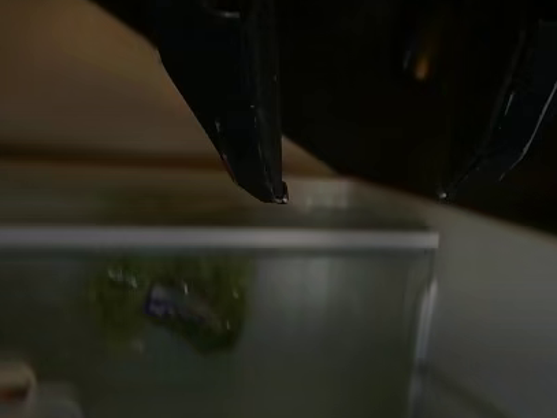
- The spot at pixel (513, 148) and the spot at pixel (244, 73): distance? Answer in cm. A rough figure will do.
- About 4 cm.
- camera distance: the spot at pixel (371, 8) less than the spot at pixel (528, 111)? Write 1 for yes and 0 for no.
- 0
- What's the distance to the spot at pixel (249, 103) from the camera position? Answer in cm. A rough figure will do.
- The depth is 8 cm.
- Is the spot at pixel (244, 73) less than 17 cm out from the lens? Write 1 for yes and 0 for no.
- 1
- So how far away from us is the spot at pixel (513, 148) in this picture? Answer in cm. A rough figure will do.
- Around 9 cm.
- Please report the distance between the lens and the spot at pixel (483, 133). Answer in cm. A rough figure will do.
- Around 8 cm.
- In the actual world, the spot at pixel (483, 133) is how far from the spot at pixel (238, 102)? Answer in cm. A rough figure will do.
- Around 4 cm, point to point.
